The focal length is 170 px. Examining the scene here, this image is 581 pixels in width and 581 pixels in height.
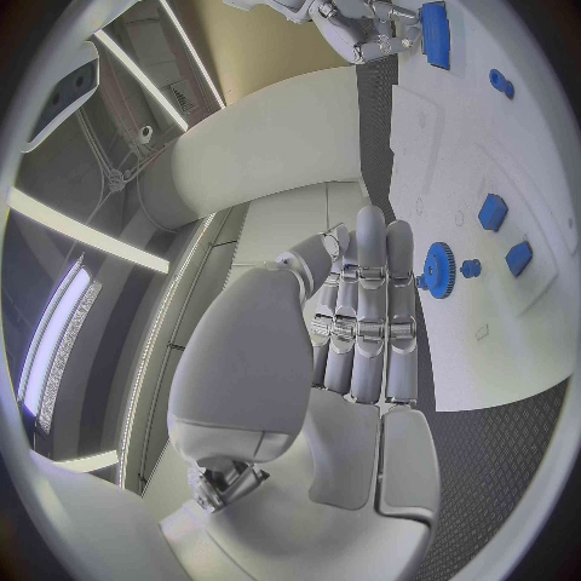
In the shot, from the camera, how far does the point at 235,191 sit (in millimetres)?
1161

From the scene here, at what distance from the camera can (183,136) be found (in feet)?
3.015

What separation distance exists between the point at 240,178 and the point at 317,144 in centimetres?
59.1

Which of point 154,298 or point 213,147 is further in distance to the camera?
point 154,298

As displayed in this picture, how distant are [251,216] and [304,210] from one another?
0.536 metres

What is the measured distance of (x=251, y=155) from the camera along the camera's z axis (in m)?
0.955

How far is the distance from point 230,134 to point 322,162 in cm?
63.5

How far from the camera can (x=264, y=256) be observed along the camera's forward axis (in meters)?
1.302

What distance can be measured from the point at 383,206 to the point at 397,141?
0.199 metres

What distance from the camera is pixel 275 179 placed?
1065 millimetres

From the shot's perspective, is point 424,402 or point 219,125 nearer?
point 424,402

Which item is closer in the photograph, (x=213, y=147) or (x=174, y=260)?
(x=213, y=147)

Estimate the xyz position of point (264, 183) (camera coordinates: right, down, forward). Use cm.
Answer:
(-21.4, -63.8, 109.5)

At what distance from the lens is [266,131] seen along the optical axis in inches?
33.05

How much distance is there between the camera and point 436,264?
0.164 m

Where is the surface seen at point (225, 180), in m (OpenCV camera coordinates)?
(-0.523, -0.687, 1.097)

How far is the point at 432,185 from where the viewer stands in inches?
6.36

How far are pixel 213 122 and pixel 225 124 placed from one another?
0.098 meters

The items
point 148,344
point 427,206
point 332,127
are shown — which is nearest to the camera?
point 427,206

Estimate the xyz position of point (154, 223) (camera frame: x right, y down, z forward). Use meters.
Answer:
(-1.524, -0.606, 1.363)

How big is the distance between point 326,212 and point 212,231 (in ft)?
4.491

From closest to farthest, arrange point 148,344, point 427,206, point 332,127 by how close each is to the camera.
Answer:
point 427,206 → point 332,127 → point 148,344

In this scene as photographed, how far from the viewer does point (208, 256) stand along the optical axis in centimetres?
174.0
